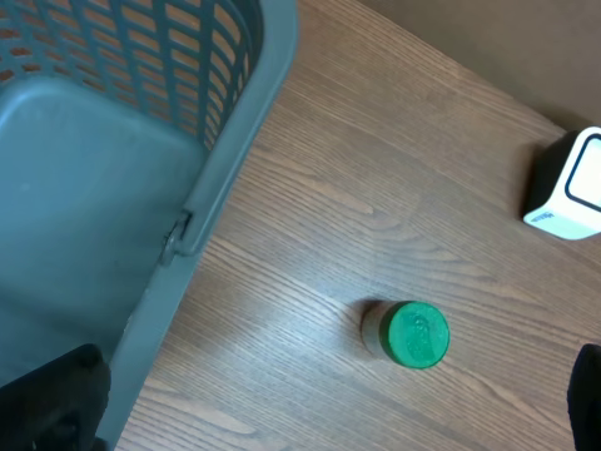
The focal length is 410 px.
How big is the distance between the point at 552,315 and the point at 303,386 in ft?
1.12

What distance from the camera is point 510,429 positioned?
0.48 m

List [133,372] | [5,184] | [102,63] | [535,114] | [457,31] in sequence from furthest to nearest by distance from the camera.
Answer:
1. [535,114]
2. [457,31]
3. [5,184]
4. [102,63]
5. [133,372]

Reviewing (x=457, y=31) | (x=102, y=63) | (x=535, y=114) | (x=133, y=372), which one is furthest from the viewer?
(x=535, y=114)

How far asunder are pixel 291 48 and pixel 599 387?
196mm

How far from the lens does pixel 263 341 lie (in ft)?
1.48

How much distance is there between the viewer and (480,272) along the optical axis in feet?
1.68

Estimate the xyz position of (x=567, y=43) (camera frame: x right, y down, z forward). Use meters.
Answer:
(0.321, -0.219, 0.473)

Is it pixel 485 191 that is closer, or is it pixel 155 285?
pixel 155 285

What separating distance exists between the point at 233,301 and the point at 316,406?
14.8 cm

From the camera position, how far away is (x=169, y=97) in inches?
15.55

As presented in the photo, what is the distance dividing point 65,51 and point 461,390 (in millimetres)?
561

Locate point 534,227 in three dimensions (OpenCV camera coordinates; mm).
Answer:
(317, 3, 538)

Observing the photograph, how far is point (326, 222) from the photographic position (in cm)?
48.9

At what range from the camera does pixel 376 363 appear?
46.8 centimetres

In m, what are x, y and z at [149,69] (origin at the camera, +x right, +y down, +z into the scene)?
(-0.133, -0.138, 0.364)

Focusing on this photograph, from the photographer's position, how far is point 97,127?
1.502 feet

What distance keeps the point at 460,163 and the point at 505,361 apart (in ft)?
0.85

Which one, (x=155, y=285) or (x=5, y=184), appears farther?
(x=5, y=184)

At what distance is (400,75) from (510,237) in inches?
10.31

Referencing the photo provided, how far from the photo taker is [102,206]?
0.45m

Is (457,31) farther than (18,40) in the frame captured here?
Yes

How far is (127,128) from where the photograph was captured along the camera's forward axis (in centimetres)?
46.2
